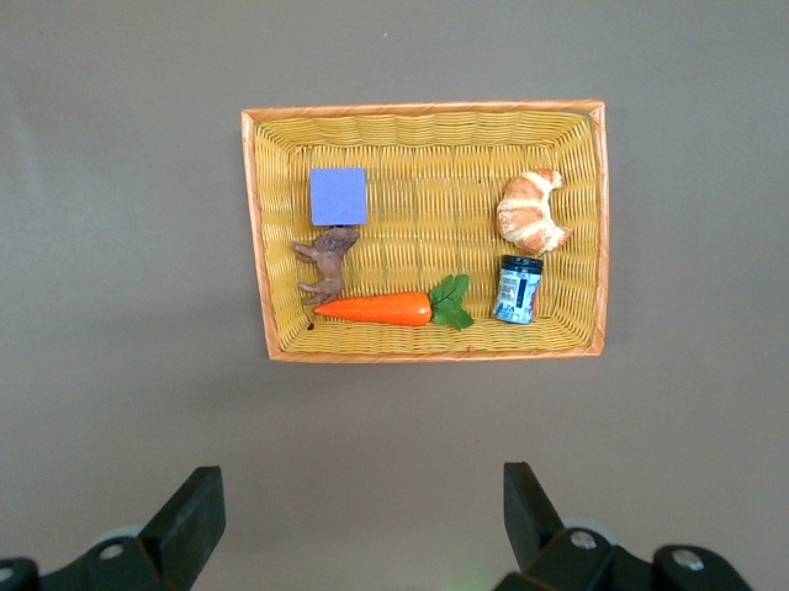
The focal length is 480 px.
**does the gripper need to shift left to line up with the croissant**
no

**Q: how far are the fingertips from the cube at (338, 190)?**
About 41.0 cm from the cube at (338, 190).

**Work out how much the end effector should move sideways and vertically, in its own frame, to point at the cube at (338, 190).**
You'd move 5.1 cm left and 13.5 cm up.

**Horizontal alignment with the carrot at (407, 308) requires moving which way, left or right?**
Confirmed: right.

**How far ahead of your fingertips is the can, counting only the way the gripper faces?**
40.5 cm along the approach axis.

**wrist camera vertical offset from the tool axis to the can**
Estimate: 4.4 cm up.

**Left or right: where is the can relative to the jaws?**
I'm going with right.

